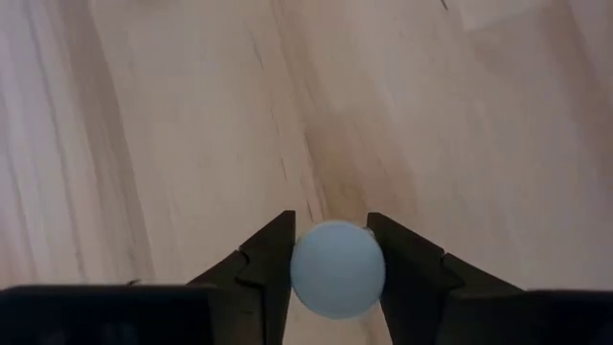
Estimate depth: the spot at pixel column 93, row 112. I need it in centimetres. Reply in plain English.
Roughly 19.4 cm.
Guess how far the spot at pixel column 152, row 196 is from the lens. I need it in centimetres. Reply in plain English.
Depth: 18.4 cm.
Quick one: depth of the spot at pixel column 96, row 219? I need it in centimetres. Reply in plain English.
Estimated at 19.1 cm.
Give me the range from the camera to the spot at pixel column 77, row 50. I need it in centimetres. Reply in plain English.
Maybe 19.9 cm.
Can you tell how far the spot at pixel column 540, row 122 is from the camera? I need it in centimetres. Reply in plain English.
The camera is 14.9 cm from the spot at pixel column 540, row 122.
